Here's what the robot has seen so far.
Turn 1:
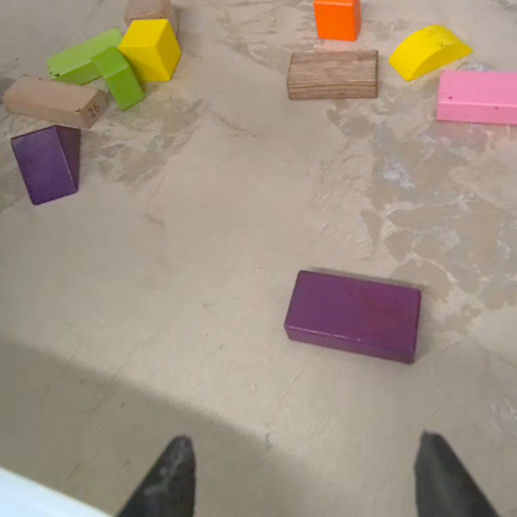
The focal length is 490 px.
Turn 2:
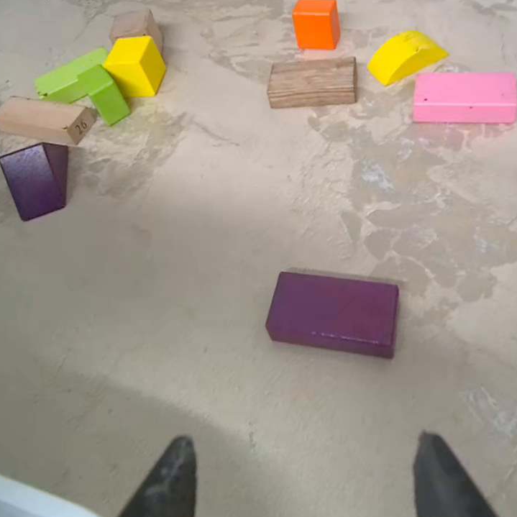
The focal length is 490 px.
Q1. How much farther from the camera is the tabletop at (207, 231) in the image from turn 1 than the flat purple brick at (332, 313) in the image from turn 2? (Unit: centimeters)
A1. 5.3 cm.

